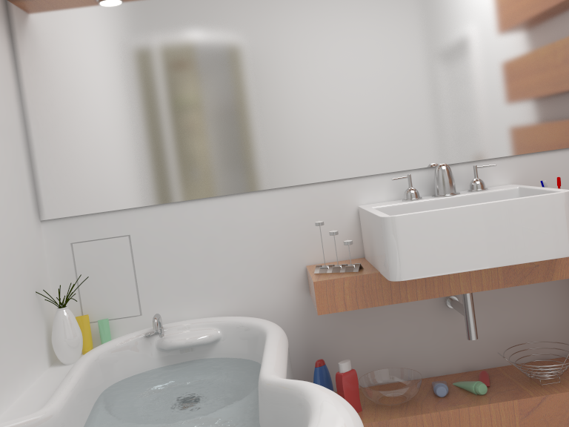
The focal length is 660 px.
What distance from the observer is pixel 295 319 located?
2733 mm

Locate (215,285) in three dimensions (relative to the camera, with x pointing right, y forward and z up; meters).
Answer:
(-0.28, 2.71, -0.30)

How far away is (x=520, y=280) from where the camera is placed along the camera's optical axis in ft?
7.84

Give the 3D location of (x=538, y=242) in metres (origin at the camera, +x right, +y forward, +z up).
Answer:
(0.85, 2.19, -0.10)

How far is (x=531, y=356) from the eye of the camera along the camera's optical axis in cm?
279

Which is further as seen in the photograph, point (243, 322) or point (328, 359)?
point (328, 359)

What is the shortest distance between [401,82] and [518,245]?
85 centimetres

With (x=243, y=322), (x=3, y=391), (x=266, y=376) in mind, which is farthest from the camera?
(x=243, y=322)

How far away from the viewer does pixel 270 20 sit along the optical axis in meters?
2.62

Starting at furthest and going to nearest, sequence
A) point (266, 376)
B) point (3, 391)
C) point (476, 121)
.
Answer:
point (476, 121), point (3, 391), point (266, 376)

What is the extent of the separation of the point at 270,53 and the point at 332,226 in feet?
2.45

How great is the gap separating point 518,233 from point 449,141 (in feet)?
2.07

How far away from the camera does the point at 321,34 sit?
2632mm

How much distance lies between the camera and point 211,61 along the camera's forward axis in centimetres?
262

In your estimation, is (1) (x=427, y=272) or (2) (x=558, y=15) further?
(2) (x=558, y=15)

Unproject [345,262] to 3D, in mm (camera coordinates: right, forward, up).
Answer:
(248, 2672, -196)

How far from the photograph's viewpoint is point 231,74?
263 cm

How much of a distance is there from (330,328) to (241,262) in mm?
458

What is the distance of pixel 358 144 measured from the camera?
2.68 m

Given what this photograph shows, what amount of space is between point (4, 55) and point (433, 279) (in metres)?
1.81

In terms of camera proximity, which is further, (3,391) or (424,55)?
(424,55)

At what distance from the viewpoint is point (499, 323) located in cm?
277

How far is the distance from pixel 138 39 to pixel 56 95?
39 cm
